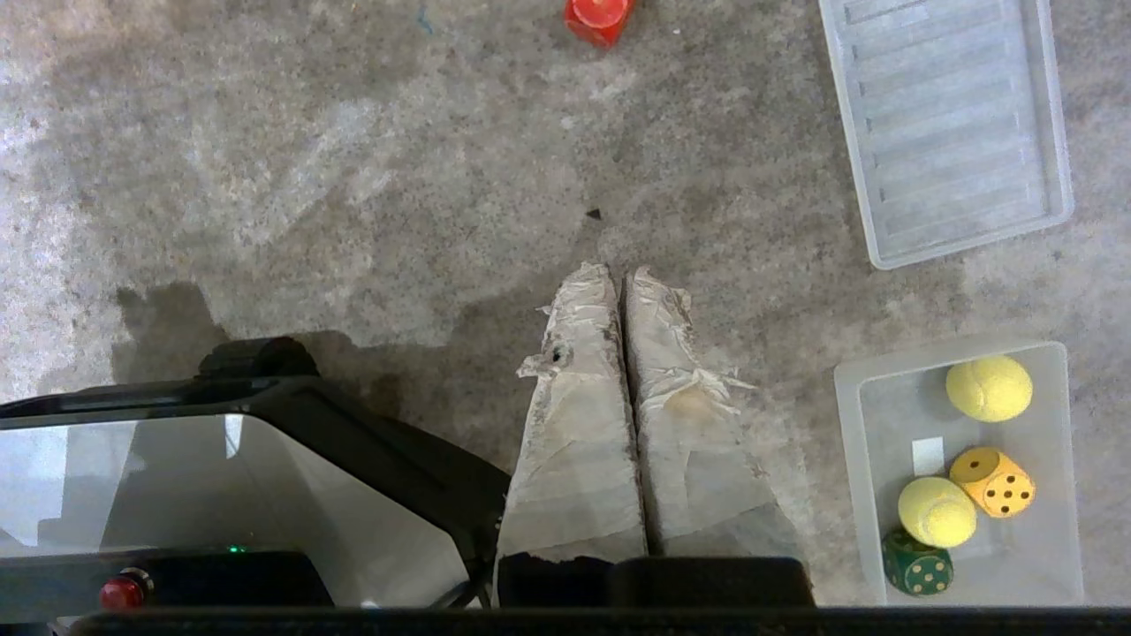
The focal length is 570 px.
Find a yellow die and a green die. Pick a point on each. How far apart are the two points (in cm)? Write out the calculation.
Yellow die: at (991, 481), depth ≈ 52.7 cm
Green die: at (917, 563), depth ≈ 55.0 cm
Difference across the image ≈ 10.3 cm
Depth difference = 55.0 - 52.7 = 2.3 cm
Distance = √(difference across the image² + depth difference²) = √(10.3² + 2.3²) = 10.6 cm
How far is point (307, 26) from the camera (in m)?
0.534
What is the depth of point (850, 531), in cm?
60.3
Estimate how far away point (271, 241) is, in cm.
57.9
